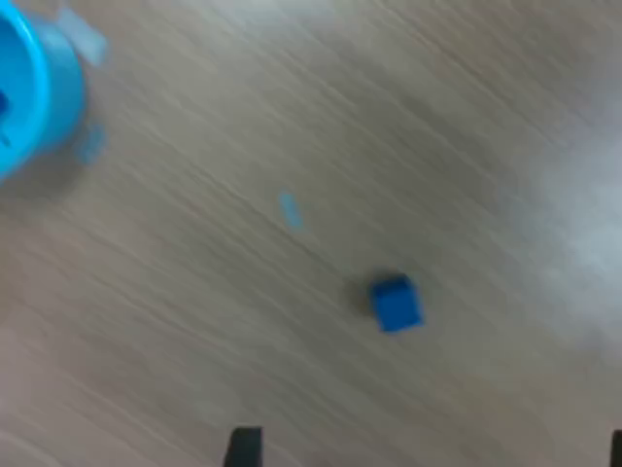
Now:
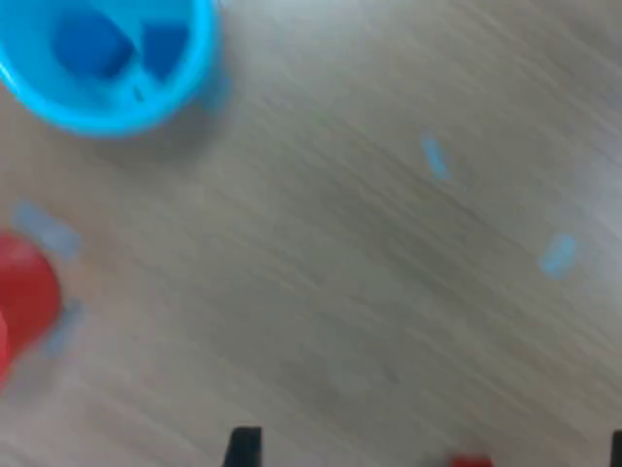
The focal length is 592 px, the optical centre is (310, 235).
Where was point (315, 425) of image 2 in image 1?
[178, 447]
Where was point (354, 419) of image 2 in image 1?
[214, 441]
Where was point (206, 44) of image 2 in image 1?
[53, 108]
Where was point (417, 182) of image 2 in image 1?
[271, 228]
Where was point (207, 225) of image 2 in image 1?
[75, 260]
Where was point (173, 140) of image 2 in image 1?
[42, 181]
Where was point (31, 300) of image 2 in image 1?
out of view
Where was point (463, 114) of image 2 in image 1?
[310, 170]
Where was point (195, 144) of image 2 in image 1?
[63, 185]
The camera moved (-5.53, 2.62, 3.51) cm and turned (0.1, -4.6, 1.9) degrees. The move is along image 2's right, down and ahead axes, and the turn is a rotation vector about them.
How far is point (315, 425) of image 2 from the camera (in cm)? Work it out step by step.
Same point in image 1: (178, 447)
Lens distortion: small
With the camera's turn undone = (178, 447) rotated by (-0.1, 4.6, -1.9) degrees = (234, 449)
Parallax in x = 234 - 315 = -81 px
Pixels from centre = 234 - 310 = -76 px
Depth = (focal length * move right - pixels from centre * move ahead) / parallax = (592 * (-5.53) - (-76) * 3.51) / (-81) = (-3273.76 - (-266.76)) / (-81) = -3007 / (-81) = 37.1 cm
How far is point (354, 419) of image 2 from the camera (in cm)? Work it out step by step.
Same point in image 1: (214, 441)
Lens distortion: small
With the camera's turn undone = (214, 441) rotated by (-0.1, 4.6, -1.9) degrees = (269, 443)
Parallax in x = 269 - 354 = -85 px
Pixels from centre = 269 - 310 = -41 px
Depth = (focal length * move right - pixels from centre * move ahead) / parallax = (592 * (-5.53) - (-41) * 3.51) / (-85) = (-3273.76 - (-143.91)) / (-85) = -3129.85 / (-85) = 36.8 cm
